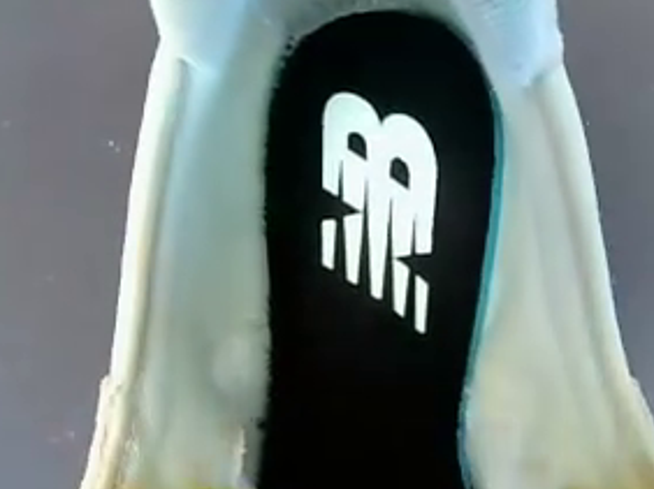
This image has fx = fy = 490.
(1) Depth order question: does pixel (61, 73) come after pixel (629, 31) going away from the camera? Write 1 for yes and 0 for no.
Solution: 1
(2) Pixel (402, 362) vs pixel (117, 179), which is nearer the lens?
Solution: Pixel (402, 362), I think.
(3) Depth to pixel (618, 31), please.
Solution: 13.9 cm or so.
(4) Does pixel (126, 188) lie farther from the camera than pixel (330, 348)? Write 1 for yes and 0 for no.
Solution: 1
